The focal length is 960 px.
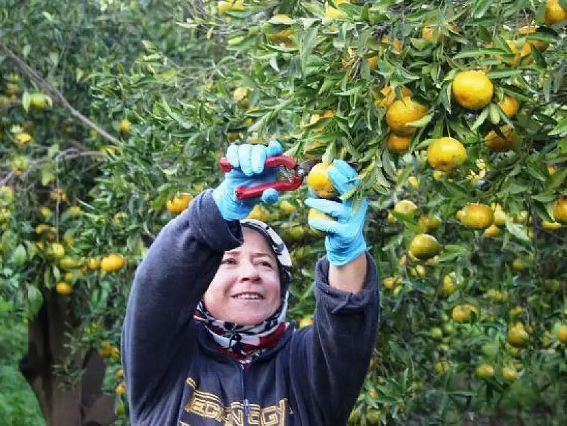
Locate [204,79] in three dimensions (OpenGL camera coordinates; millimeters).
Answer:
(-313, 529, -3796)

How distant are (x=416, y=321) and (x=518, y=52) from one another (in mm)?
2050

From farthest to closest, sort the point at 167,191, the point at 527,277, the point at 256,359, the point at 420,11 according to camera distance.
the point at 527,277 > the point at 167,191 > the point at 256,359 > the point at 420,11

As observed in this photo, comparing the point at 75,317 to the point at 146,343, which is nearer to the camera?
the point at 146,343

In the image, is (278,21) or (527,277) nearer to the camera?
(278,21)

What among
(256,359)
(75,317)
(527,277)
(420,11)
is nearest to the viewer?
(420,11)

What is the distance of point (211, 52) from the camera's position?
18.0 feet

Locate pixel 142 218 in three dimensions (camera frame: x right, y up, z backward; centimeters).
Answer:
(-54, -2, -371)

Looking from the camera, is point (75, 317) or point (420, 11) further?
point (75, 317)

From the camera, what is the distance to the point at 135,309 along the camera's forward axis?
2.21 meters

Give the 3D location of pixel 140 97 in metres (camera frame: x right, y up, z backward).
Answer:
(-0.58, 0.46, -3.87)

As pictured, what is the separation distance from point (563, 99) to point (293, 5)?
2.78 ft

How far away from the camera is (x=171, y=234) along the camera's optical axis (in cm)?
215

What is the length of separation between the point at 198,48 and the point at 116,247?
191 centimetres

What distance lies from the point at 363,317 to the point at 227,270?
0.40 m

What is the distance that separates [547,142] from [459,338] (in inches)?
102

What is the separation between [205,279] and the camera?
219 centimetres

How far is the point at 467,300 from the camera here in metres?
3.59

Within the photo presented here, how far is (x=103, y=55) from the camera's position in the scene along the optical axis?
5.50 metres

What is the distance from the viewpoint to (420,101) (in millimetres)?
1910

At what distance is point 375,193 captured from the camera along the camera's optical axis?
327cm

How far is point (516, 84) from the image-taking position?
1.98m

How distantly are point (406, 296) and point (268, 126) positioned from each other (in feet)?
3.44
